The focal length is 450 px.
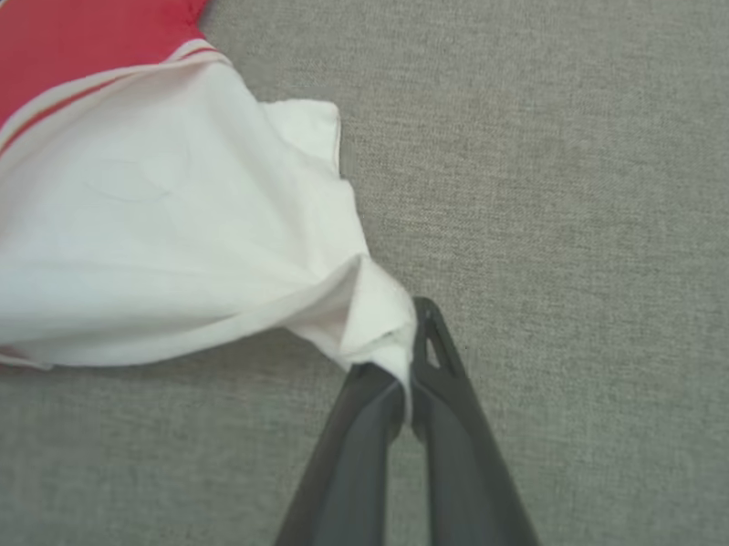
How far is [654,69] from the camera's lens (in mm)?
159

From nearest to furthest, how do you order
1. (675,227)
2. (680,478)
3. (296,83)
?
(680,478) < (675,227) < (296,83)

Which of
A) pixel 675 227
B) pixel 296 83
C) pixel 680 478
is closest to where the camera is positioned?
pixel 680 478

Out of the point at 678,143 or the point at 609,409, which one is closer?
the point at 609,409

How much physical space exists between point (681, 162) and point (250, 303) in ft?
0.478

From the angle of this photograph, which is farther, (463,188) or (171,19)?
(171,19)

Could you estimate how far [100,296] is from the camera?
0.117 meters

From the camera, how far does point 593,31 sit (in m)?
0.168

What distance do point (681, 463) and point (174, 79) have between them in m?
0.188

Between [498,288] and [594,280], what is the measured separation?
2.9 cm

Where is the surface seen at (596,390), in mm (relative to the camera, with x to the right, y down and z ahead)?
(63, 32, 119)

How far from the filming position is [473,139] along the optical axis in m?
0.151

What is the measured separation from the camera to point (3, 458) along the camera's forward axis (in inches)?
5.19

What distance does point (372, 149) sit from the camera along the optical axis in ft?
0.500

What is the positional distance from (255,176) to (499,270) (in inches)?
3.07

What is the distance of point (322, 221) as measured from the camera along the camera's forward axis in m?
0.127

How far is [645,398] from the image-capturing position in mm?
116

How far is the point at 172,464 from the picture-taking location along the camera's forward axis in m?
0.126

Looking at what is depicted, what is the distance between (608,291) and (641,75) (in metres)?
0.090

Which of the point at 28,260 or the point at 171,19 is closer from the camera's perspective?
the point at 28,260

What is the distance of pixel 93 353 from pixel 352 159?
0.097 meters

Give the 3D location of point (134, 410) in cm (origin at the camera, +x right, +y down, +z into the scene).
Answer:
(-6.5, 3.9, 13.2)

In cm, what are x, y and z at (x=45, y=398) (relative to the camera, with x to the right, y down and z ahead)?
(-9.4, 3.7, 13.6)
